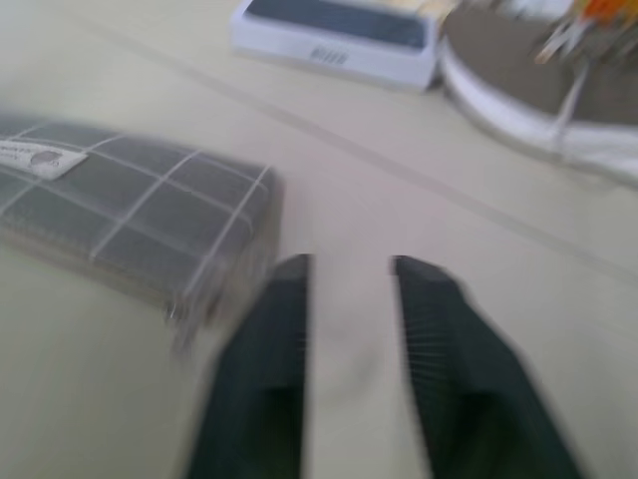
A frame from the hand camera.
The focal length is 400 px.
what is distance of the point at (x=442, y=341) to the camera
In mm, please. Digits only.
67
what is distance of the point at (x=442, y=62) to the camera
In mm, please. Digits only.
315
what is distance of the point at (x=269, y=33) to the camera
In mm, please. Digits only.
328
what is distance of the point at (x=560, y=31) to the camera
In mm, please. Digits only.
278
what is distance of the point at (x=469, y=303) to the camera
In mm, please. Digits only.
74
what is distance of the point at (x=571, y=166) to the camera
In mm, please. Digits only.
293
